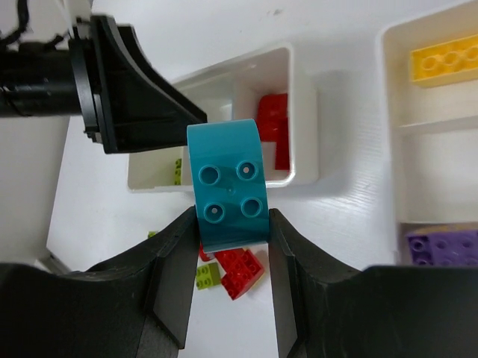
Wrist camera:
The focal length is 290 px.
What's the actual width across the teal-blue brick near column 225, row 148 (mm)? Looks like 30 millimeters.
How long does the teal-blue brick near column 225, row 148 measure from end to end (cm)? Roughly 5.7 centimeters at its longest.
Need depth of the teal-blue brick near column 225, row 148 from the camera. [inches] Depth: 5.0 inches.
